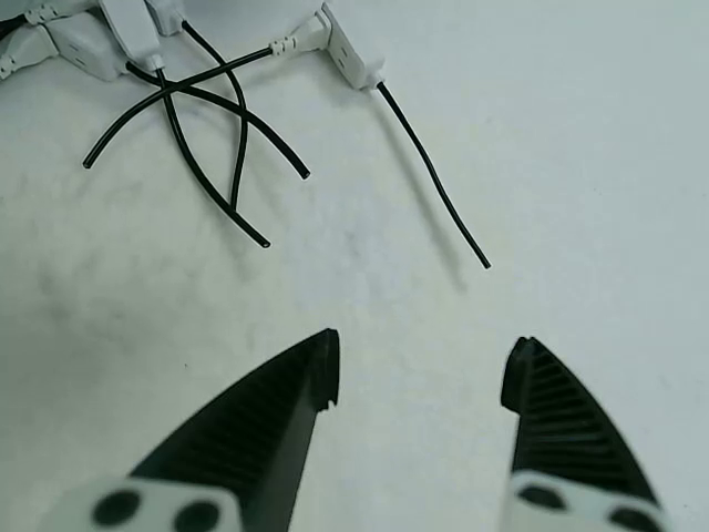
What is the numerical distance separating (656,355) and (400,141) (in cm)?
20.0

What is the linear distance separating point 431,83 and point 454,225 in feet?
0.320

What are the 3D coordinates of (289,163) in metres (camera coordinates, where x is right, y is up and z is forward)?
(-0.035, 0.057, 0.299)

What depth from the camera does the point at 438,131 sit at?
0.319 meters

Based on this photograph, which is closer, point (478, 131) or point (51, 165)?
point (51, 165)

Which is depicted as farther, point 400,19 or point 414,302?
point 400,19

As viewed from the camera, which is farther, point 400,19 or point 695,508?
point 400,19

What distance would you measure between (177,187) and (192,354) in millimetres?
94

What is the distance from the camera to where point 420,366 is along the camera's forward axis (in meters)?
0.278

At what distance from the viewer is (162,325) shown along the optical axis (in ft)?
0.867

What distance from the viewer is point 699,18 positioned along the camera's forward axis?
377 millimetres

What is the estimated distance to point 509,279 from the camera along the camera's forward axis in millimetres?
299

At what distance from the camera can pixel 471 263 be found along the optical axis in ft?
0.979

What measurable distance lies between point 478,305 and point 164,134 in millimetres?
206

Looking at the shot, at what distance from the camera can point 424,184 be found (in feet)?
1.010

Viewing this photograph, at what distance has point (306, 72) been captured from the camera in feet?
1.038

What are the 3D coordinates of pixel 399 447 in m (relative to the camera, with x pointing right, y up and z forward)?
(0.027, -0.099, 0.266)

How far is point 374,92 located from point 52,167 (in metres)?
0.193

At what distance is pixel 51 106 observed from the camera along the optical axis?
28.7 cm

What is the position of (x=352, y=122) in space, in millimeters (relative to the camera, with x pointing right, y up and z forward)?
(2, 85, 312)

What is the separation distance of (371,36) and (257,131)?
0.291ft
